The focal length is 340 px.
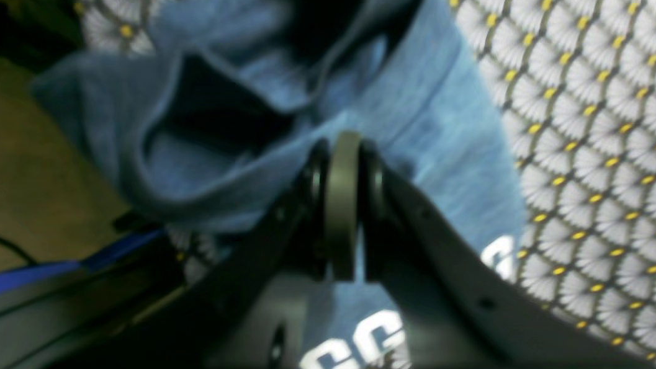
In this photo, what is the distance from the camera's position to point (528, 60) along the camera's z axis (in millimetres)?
209

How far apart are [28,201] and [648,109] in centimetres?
122.2

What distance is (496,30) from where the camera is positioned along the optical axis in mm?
210

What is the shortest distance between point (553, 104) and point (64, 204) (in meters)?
1.10

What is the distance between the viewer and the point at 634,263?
0.680ft

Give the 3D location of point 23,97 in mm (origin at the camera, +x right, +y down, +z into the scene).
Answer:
(-779, -223, 931)

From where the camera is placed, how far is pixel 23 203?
36.62 inches

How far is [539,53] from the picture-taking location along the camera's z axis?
0.21 m

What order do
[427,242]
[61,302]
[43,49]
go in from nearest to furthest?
[427,242] < [61,302] < [43,49]

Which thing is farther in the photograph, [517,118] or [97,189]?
[97,189]

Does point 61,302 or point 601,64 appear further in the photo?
point 61,302

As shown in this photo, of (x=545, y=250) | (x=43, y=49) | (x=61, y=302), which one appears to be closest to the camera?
(x=545, y=250)

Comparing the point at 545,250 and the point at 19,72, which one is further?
the point at 19,72

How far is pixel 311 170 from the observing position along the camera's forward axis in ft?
0.32

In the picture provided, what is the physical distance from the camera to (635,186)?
208mm

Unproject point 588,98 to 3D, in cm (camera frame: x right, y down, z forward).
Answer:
(17.1, -5.6, 20.9)

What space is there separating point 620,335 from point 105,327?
37.1 centimetres

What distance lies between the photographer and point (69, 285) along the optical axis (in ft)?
0.86

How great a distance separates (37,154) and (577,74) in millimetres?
1161

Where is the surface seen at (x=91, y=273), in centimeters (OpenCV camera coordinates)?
(-18.8, 7.2, 28.6)

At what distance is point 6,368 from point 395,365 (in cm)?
21.9

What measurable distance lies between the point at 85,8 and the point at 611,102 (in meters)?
0.33

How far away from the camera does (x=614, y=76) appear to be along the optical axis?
0.21m
